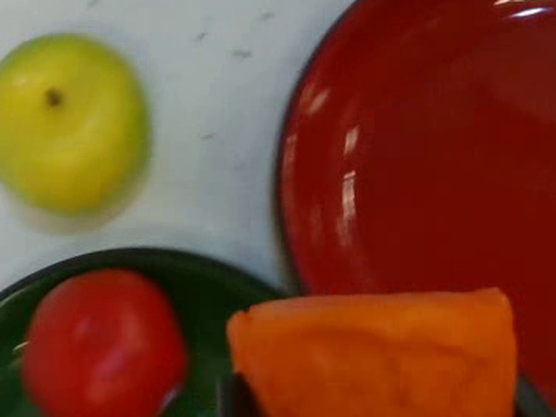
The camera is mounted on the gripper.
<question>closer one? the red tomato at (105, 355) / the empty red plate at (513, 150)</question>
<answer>the red tomato</answer>
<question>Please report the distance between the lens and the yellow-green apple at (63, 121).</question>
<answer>approximately 41.5cm</answer>
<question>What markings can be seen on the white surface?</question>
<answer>The white surface has small, scattered grey flecks on it.</answer>
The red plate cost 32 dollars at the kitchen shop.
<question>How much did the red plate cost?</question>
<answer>The red plate cost 32 dollars.</answer>
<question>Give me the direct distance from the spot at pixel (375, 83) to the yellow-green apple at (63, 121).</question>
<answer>approximately 15.1cm</answer>
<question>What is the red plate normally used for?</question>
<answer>It is normally used for serving or holding food.</answer>
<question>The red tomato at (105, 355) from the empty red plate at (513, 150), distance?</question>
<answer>approximately 20.8cm</answer>
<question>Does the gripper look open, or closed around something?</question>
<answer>Closed around an orange object</answer>
